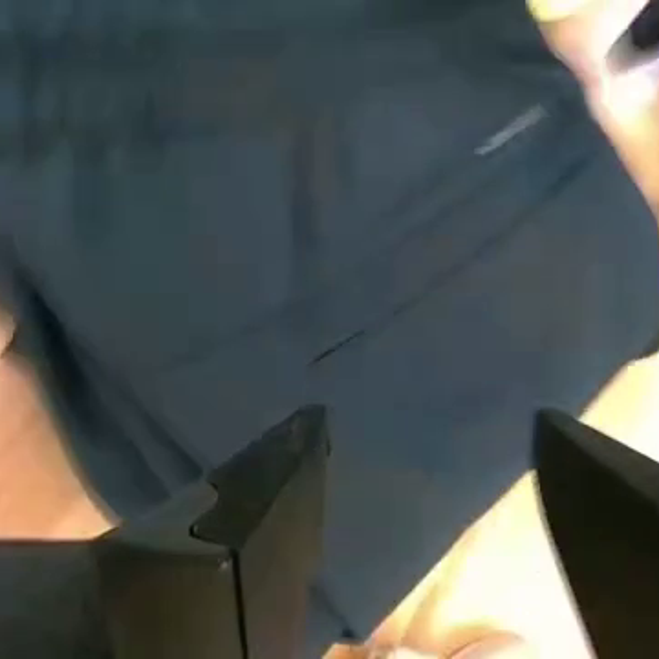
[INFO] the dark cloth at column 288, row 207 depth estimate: 17 cm
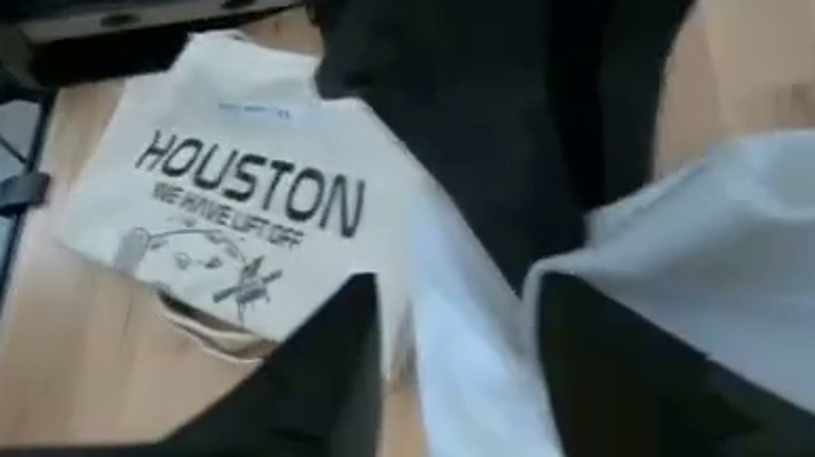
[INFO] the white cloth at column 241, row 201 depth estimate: 41 cm
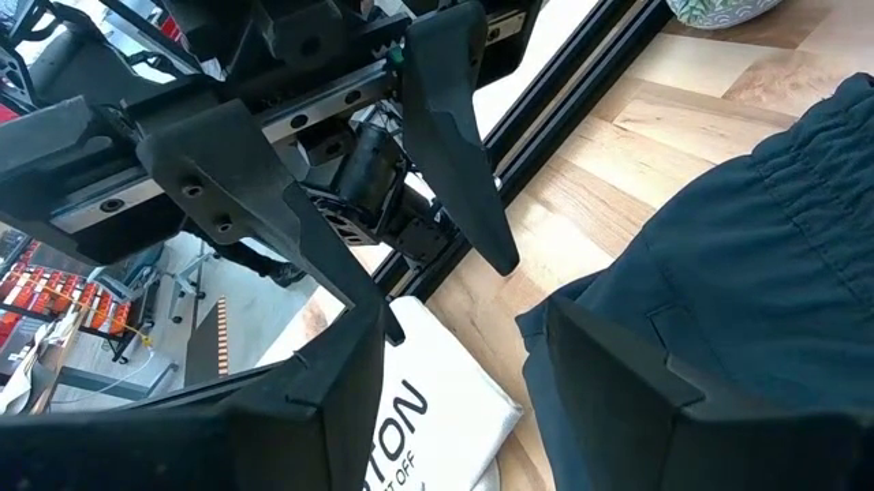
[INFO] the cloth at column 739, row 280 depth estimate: 19 cm
